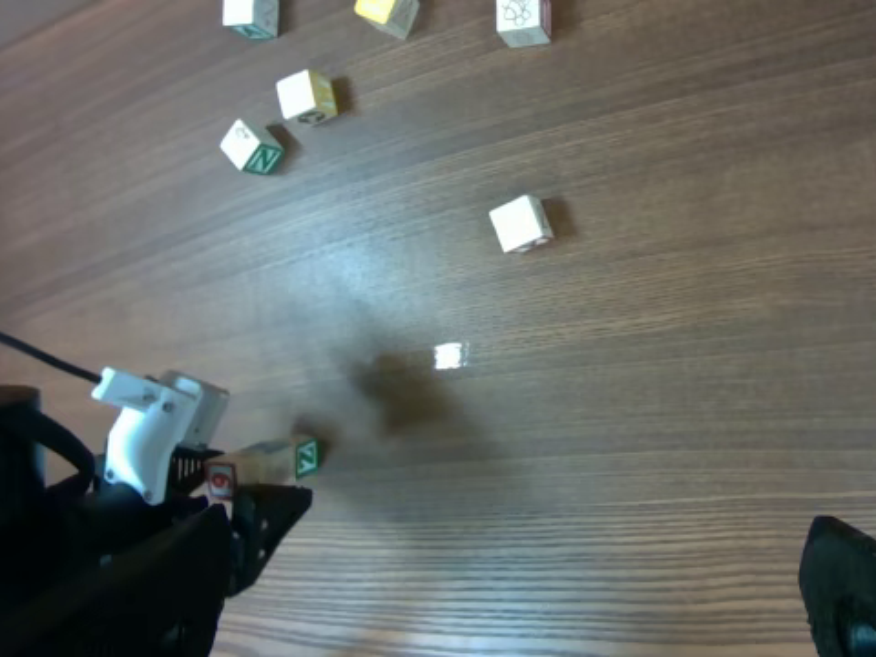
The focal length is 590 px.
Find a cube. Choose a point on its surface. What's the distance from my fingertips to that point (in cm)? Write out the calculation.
Where the fingertips would meet: pixel (514, 545), depth ≈ 9.5 cm
Cube: pixel (519, 218), depth ≈ 40.4 cm
Ahead = object depth − fingertip depth = 40.4 − 9.5 = 30.9 cm
Right of the fingertips ≈ 0.2 cm
Down from the fingertips ≈ -10.9 cm
Distance = √(ahead² + right² + down²) = √(30.9² + 0.2² + (-10.9)²) = 32.8 cm
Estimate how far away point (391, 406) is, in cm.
47.8
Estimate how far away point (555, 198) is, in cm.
42.4
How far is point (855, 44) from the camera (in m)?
0.359
